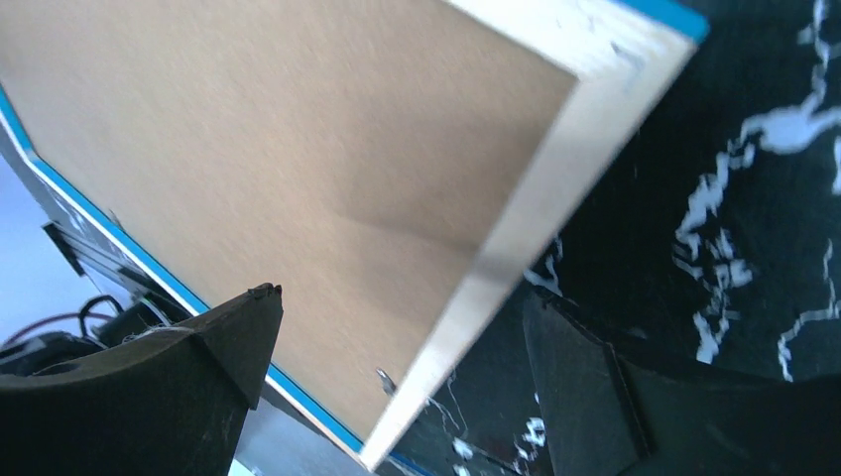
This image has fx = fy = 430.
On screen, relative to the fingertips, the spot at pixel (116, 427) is lower.
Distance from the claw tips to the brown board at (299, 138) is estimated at 7.5 cm.
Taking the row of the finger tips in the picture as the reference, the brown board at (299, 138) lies above it.
